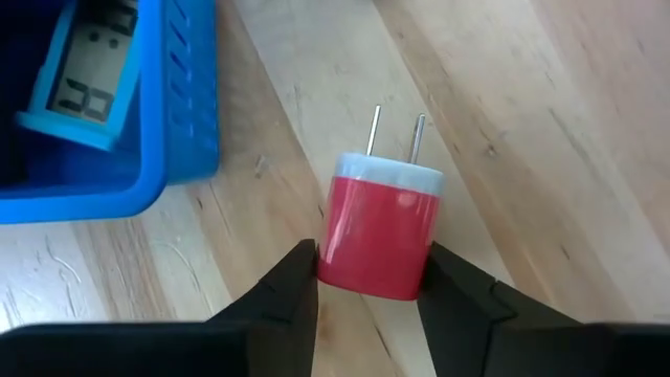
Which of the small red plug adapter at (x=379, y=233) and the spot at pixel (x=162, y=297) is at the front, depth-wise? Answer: The small red plug adapter at (x=379, y=233)
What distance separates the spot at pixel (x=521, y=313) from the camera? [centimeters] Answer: 6.1 centimeters
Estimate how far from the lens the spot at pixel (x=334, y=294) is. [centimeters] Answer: 11.3 centimeters
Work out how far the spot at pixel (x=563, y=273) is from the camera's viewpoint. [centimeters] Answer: 10.9 centimeters
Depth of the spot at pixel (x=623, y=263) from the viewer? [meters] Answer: 0.107 meters
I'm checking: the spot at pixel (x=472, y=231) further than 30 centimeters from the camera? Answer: No
